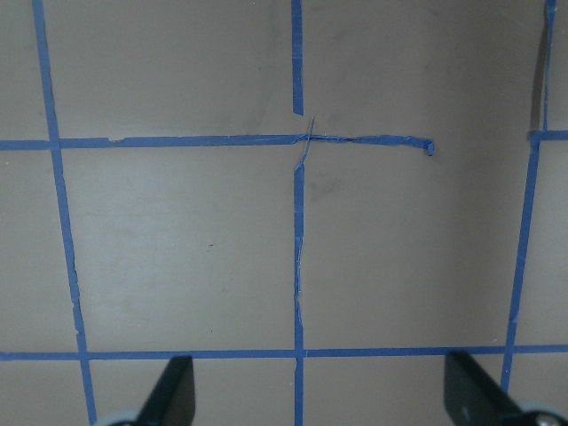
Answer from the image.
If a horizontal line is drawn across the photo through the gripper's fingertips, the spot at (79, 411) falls below it.
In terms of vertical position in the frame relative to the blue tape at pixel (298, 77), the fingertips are further down.
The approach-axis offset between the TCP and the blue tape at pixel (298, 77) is 254 millimeters.
